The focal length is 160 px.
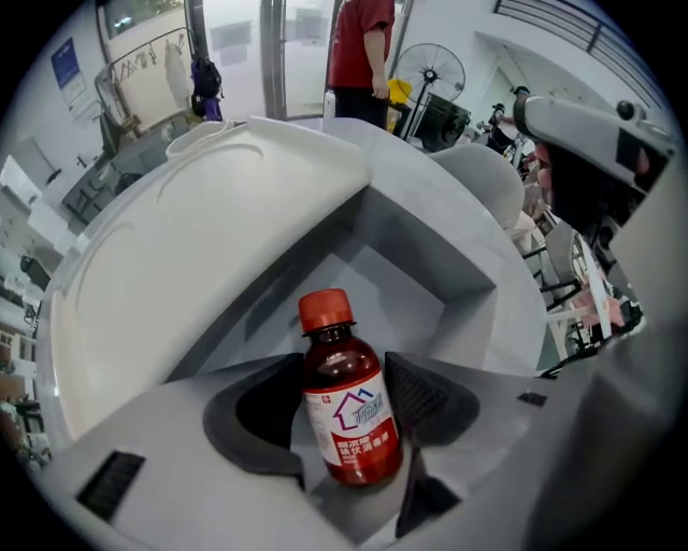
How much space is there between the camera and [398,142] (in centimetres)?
30.4

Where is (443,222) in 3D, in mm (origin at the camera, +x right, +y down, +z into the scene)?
(135, -71, 192)

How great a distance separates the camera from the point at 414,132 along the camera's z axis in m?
2.005

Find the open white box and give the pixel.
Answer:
(414,281)

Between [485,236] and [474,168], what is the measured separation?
41.5 centimetres

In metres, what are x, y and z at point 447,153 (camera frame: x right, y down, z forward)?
(0.353, -0.410, 0.414)

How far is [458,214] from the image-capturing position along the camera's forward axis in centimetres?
20.8

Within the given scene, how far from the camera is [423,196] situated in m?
0.210

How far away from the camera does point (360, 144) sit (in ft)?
0.854

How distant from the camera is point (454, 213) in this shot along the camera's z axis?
0.207m

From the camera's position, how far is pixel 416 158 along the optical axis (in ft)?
0.897

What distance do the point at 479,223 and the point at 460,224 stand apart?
0.189ft

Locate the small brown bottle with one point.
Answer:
(342,377)

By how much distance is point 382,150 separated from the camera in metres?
0.264
